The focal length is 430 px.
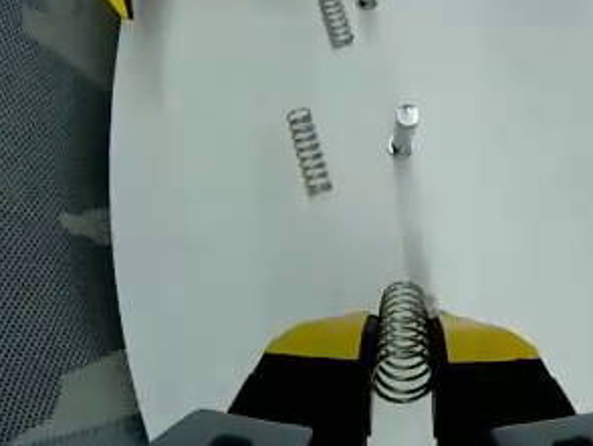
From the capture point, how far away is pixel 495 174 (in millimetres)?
245

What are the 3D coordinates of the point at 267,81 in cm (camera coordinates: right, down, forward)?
(-2.2, -9.3, 27.6)

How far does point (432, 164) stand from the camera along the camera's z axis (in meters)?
0.25

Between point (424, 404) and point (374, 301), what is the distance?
0.07 m

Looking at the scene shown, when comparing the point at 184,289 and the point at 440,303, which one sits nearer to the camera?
the point at 440,303

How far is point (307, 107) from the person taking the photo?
0.27 meters

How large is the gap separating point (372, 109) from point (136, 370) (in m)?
0.24

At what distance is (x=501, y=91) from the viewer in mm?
248

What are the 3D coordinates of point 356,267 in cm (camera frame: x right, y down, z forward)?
(3.5, 2.7, 25.4)

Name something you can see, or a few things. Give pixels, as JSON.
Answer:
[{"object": "small coiled steel-wire spring", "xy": [402, 311]}]

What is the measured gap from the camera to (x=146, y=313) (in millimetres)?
274

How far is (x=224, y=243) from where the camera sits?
0.27 m

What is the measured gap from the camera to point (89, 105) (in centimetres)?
30.8

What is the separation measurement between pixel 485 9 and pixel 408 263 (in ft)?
0.62

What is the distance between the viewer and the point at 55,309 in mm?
266

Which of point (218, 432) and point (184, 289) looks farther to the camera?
point (184, 289)

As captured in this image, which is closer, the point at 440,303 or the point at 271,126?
the point at 440,303

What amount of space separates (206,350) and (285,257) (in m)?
0.08
